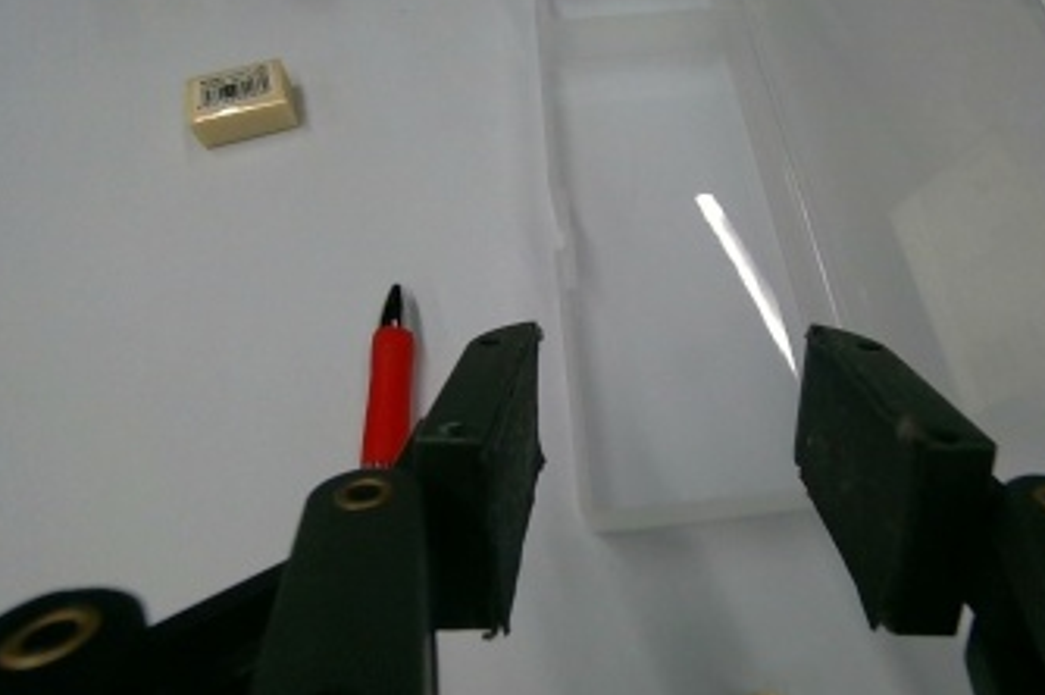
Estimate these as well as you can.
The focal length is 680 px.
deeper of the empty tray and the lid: The empty tray
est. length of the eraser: 36 millimetres
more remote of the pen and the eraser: The eraser
